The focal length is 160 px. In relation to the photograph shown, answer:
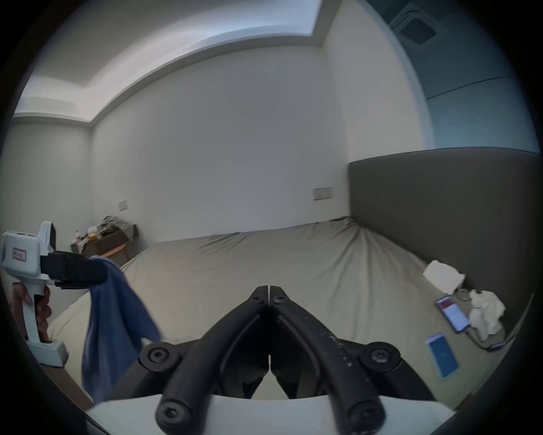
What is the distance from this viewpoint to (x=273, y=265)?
2.632 feet

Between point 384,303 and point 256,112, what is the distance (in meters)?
1.52

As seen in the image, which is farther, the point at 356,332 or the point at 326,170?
the point at 326,170

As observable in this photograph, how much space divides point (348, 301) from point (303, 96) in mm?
1522

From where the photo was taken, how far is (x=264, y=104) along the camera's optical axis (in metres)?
1.17

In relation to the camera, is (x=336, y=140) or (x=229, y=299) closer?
(x=229, y=299)

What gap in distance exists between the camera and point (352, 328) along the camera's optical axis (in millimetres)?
353

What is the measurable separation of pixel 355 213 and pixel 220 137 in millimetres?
1329

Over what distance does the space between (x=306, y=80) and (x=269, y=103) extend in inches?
17.20

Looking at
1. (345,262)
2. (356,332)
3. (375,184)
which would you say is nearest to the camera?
(356,332)

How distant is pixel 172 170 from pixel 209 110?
2.156 feet

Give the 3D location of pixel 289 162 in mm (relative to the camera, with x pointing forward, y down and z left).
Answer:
(1291, -464, -152)

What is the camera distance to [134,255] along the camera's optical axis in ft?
4.91

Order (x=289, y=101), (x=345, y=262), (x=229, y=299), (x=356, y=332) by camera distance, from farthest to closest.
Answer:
1. (x=289, y=101)
2. (x=345, y=262)
3. (x=229, y=299)
4. (x=356, y=332)

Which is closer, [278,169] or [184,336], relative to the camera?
[184,336]

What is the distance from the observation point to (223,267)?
0.84m

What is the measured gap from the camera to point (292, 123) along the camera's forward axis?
3.978 feet

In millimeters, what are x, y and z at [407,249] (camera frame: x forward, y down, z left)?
(628, 165, -702)

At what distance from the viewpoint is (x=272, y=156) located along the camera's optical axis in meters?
1.28

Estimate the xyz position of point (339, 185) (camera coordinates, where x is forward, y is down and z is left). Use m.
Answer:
(1.326, -0.285, -0.606)

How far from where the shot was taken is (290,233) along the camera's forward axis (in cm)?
122.6

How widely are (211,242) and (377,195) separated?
50.40 inches

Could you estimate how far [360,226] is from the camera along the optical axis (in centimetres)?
111.7
